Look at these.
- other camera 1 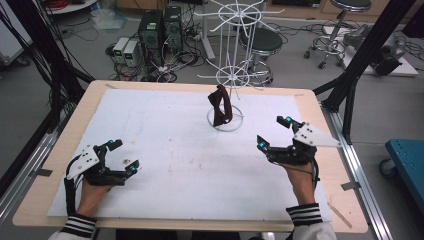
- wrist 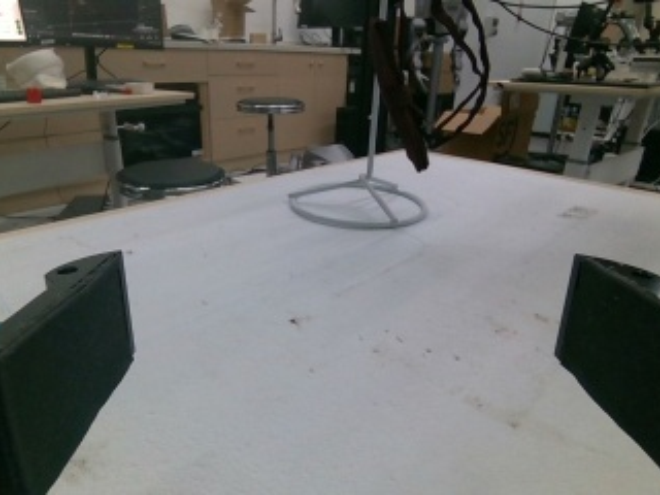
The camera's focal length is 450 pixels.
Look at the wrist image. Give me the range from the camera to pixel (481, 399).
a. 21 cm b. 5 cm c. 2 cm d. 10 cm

a. 21 cm

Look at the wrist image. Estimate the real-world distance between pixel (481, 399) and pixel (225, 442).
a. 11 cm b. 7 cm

a. 11 cm

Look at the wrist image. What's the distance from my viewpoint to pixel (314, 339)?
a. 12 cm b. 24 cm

b. 24 cm

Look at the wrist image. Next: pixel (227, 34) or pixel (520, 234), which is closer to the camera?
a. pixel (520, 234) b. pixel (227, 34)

a. pixel (520, 234)

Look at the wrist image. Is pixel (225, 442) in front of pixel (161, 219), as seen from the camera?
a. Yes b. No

a. Yes

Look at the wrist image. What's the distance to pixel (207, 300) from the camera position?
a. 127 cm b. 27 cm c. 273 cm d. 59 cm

b. 27 cm

